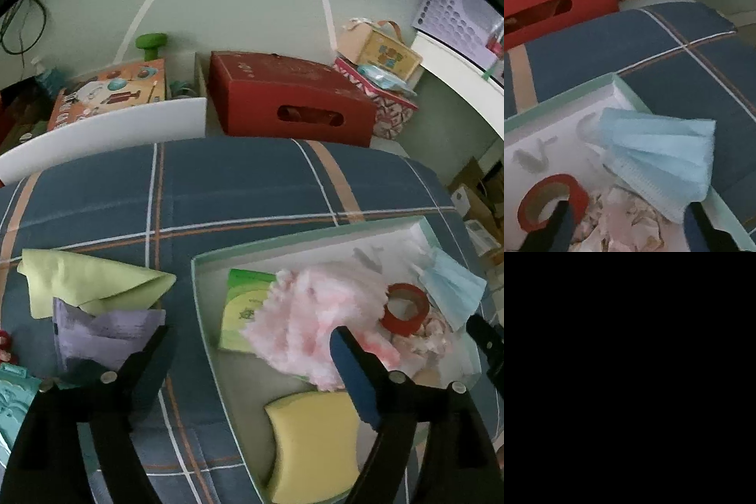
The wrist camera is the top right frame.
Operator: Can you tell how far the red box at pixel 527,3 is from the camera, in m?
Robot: 0.413 m
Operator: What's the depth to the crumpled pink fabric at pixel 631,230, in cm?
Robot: 16.4 cm
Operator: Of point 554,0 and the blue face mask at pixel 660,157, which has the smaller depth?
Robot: the blue face mask at pixel 660,157
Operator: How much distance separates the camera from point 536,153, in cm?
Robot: 23.8 cm
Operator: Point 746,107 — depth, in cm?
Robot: 25.9 cm
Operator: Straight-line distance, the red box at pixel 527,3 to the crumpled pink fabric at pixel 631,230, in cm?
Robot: 42.4 cm
